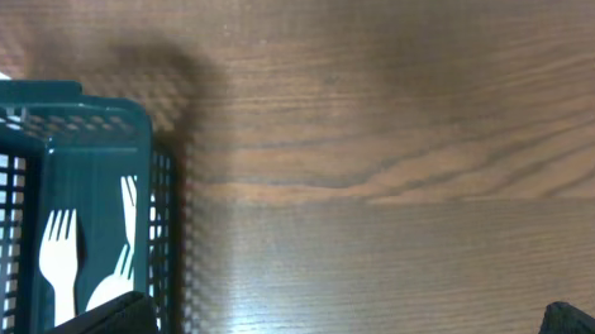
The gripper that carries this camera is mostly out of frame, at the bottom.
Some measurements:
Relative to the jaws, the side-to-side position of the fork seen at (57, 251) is 21.2 cm to the left.
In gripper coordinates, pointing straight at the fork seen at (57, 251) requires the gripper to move down.
